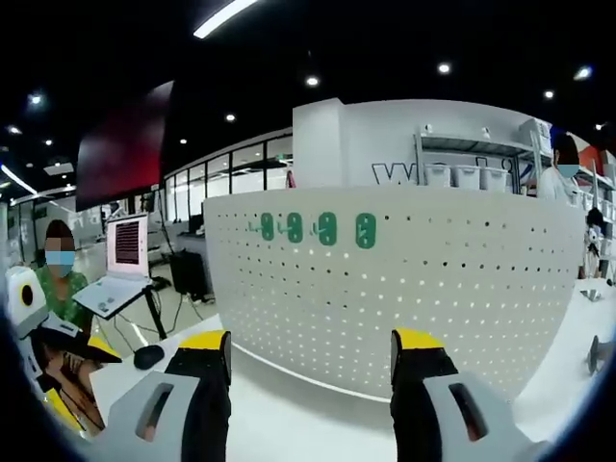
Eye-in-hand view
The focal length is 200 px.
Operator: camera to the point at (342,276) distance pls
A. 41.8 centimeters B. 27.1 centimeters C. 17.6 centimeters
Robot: B.
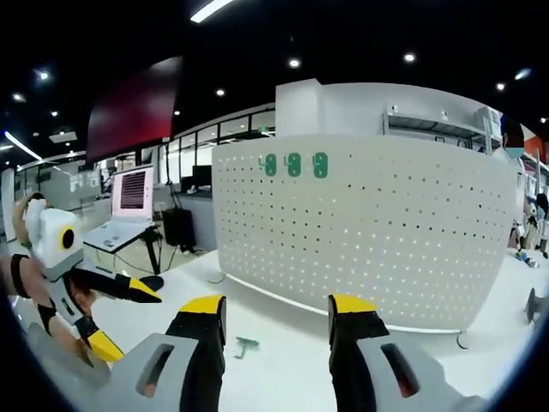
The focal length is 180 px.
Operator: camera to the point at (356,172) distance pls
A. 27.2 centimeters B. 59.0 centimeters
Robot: A.
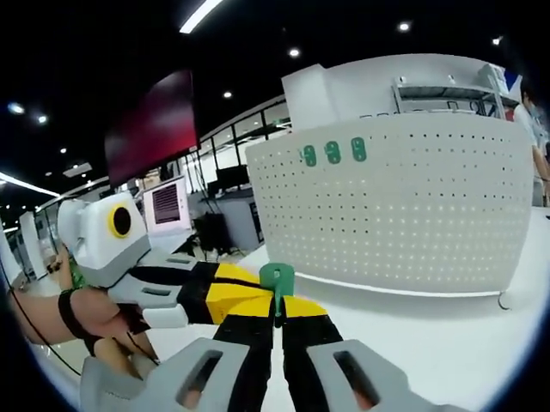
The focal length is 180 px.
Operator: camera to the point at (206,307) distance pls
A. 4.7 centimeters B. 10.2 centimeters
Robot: B.
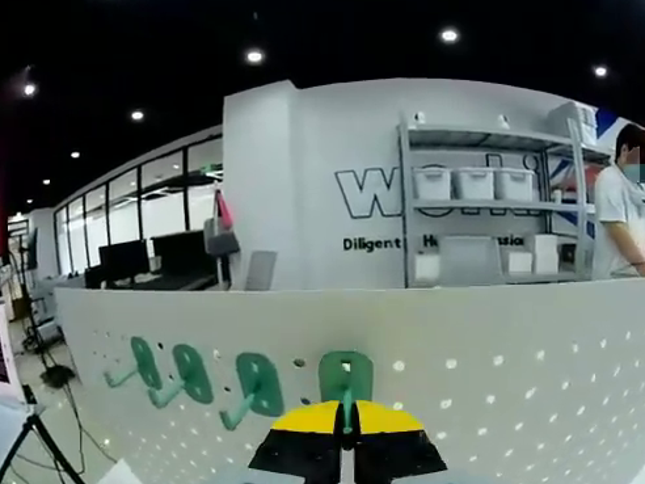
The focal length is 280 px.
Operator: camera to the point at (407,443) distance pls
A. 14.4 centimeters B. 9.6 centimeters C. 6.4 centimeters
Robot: C.
